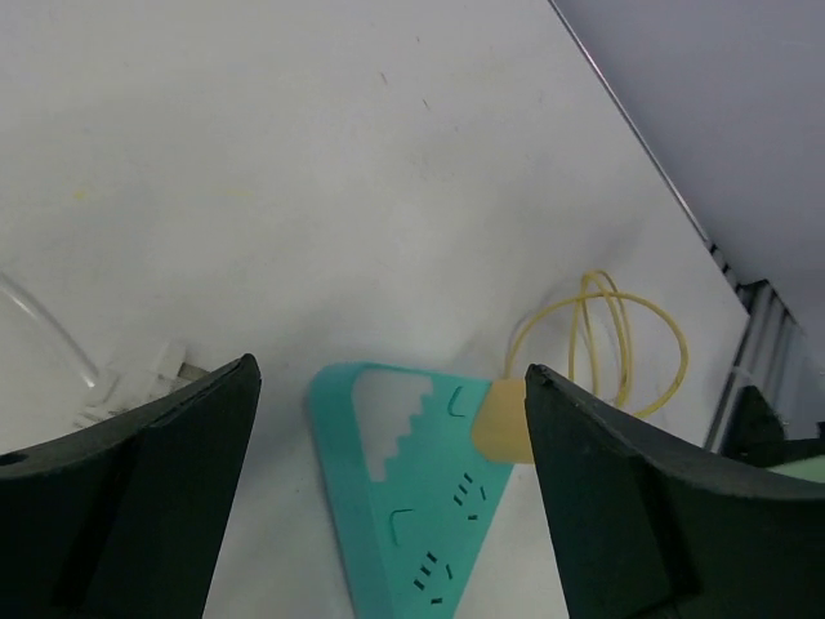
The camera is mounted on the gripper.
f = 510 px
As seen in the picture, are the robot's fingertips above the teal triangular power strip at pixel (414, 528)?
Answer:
Yes.
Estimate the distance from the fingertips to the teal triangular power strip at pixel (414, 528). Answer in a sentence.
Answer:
From the end effector fingertips to the teal triangular power strip at pixel (414, 528) it is 10.8cm.
